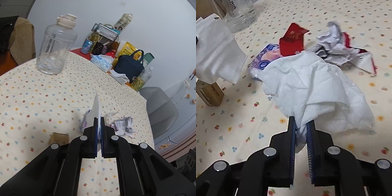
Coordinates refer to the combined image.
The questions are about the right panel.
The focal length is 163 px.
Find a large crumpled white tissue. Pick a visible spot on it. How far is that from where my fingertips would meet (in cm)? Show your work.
Where the fingertips would meet: pixel (300, 123), depth ≈ 12.9 cm
Large crumpled white tissue: pixel (315, 90), depth ≈ 12.4 cm
Ahead = object depth - fingertip depth = 12.4 - 12.9 = -0.5 cm
Right of the fingertips ≈ 1.1 cm
Down from the fingertips ≈ -2.7 cm
Straight-line distance = √(ahead² + right² + down²) = √((-0.5)² + 1.1² + (-2.7)²) = 3.0 cm
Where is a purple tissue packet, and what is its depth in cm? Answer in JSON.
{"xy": [263, 61], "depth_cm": 26.4}
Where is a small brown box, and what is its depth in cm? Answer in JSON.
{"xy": [208, 94], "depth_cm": 23.0}
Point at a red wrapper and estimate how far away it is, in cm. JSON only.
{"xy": [293, 38], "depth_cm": 24.9}
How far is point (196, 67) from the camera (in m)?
0.171
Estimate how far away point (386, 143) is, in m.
0.143
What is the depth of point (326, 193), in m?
0.126
